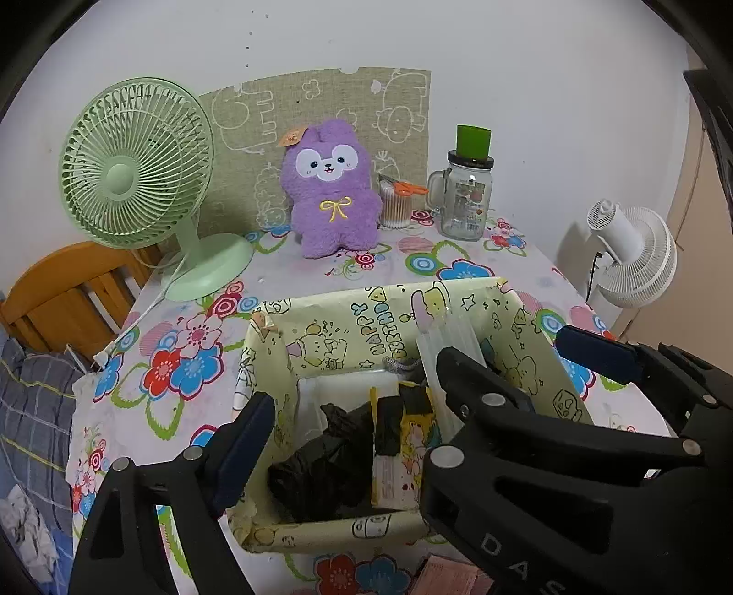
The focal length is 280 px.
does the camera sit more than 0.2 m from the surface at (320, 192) yes
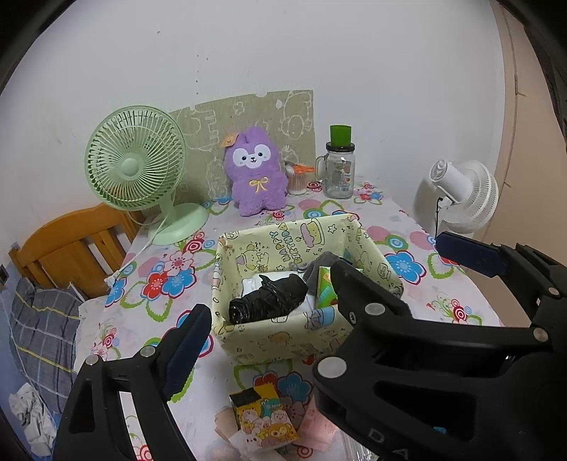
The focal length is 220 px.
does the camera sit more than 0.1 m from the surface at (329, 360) no
